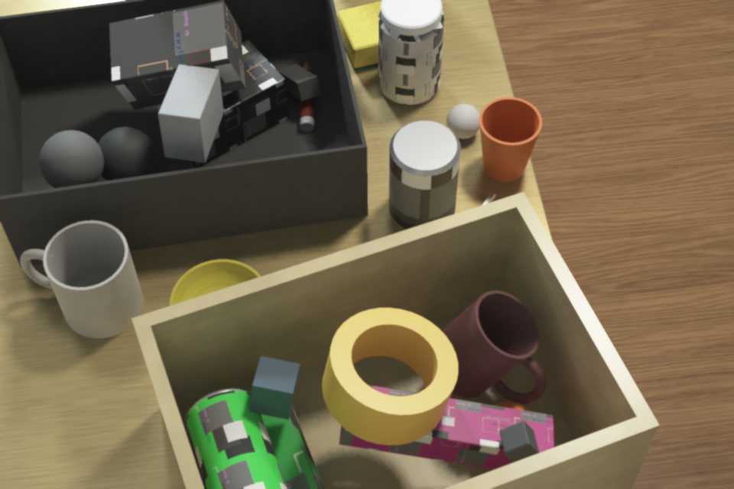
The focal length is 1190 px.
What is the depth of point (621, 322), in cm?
213.2
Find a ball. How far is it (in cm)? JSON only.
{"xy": [127, 153], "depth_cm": 127.7}
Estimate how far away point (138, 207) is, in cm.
123.5
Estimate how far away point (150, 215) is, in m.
1.250
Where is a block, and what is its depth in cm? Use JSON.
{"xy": [274, 387], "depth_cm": 104.4}
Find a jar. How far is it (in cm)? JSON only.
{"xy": [410, 50], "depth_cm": 132.8}
